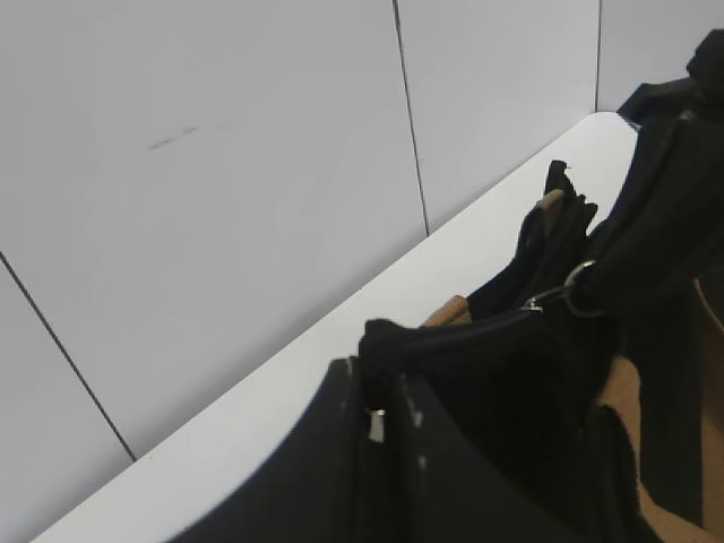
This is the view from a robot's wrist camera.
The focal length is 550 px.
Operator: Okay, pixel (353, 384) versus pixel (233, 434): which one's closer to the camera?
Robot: pixel (353, 384)
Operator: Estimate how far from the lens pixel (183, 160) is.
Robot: roughly 41.0 centimeters
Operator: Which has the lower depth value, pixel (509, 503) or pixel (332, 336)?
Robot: pixel (509, 503)
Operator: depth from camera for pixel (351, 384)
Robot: roughly 10.3 centimeters
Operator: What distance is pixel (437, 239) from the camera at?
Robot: roughly 62.9 centimeters
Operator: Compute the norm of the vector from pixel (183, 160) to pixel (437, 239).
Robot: roughly 31.2 centimeters
